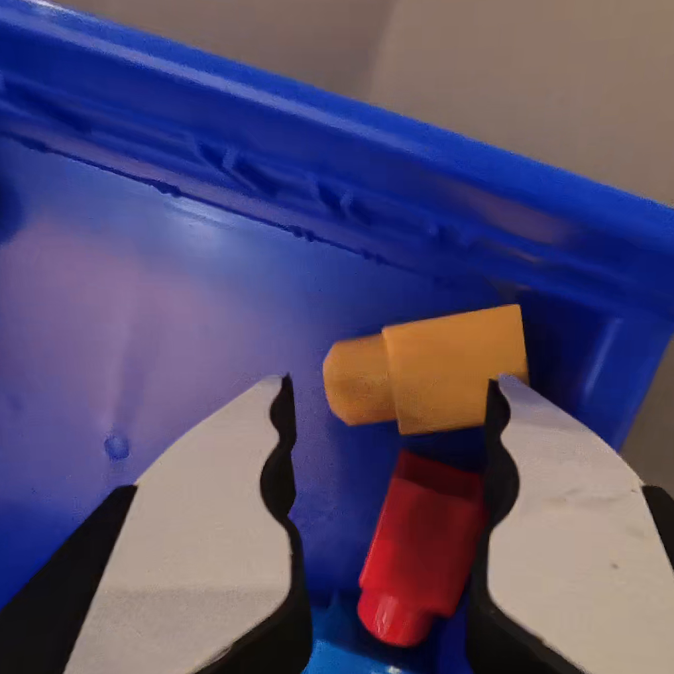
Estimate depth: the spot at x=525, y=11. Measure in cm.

around 16.7 centimeters

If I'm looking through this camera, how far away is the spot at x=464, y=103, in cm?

around 17.2 centimeters

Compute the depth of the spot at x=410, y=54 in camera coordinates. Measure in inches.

around 6.9 inches

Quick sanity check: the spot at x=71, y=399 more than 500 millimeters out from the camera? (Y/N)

N

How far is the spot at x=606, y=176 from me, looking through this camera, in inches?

around 6.5 inches

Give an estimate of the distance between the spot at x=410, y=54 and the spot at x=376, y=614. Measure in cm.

around 17.4 centimeters

